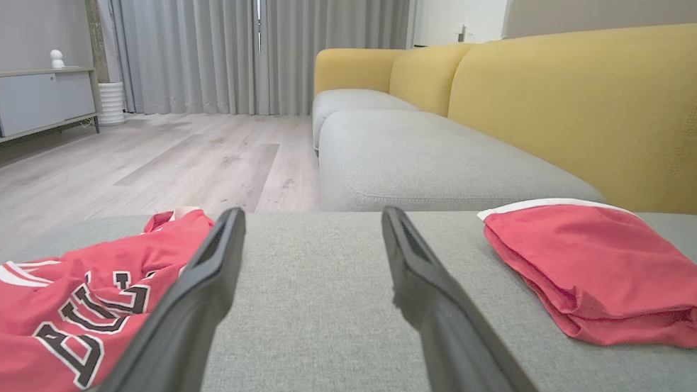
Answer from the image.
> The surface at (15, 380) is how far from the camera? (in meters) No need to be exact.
Roughly 0.2 m from the viewpoint.
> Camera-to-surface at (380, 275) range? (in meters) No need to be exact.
I'd say 0.3 m.
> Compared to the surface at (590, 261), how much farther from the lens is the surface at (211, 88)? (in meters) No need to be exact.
by 3.2 m
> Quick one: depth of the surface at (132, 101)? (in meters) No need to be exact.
The camera is 3.4 m from the surface at (132, 101).
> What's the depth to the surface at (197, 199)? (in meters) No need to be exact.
1.4 m from the camera.
